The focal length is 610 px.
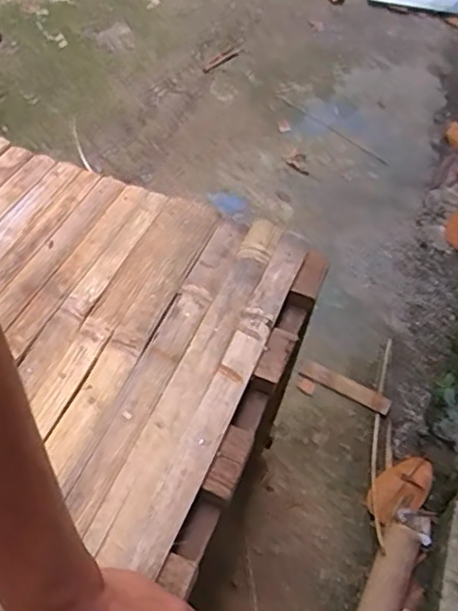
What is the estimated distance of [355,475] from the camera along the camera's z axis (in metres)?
0.939

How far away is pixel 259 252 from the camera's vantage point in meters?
0.592

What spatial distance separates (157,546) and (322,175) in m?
1.120

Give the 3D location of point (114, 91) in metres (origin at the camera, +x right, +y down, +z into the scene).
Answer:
(-0.292, -0.541, 1.553)

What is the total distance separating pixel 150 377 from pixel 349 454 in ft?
1.822

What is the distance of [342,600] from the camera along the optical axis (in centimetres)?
81.1

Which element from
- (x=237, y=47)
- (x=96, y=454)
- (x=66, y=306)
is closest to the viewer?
(x=96, y=454)

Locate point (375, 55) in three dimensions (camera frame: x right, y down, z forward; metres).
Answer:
(0.412, -0.706, 1.769)

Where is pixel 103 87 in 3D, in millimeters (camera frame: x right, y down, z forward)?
(-321, -555, 1563)

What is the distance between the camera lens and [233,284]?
0.565 m

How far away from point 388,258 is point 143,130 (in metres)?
0.637

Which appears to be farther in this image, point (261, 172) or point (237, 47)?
point (237, 47)

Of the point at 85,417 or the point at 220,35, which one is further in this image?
the point at 220,35

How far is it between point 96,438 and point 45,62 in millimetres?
1425

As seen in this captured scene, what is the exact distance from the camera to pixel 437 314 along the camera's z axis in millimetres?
1174

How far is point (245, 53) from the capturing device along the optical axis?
1721 mm

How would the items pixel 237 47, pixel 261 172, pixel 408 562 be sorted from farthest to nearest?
pixel 237 47, pixel 261 172, pixel 408 562

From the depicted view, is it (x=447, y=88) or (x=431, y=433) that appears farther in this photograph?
(x=447, y=88)

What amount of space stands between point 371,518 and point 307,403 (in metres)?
0.206

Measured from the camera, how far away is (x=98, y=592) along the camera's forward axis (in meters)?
0.341

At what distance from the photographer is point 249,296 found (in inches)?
22.01

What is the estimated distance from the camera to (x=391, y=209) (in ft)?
4.388

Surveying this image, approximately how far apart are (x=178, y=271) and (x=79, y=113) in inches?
41.61
